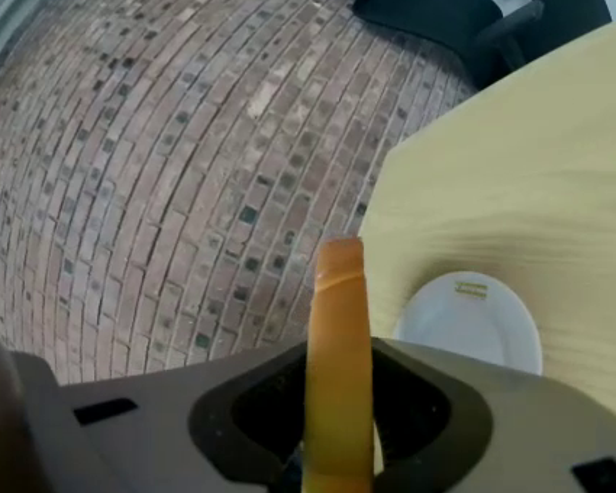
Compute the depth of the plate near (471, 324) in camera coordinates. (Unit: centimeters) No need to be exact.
Its depth is about 14 centimeters.
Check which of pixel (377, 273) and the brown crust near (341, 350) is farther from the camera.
Pixel (377, 273) is further.
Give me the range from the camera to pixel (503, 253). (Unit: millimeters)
138 millimeters, roughly.
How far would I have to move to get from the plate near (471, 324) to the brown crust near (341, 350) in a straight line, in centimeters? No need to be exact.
That's roughly 13 centimeters.
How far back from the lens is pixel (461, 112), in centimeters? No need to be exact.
24 centimeters from the camera.
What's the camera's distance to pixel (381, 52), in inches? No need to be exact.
That's 24 inches.
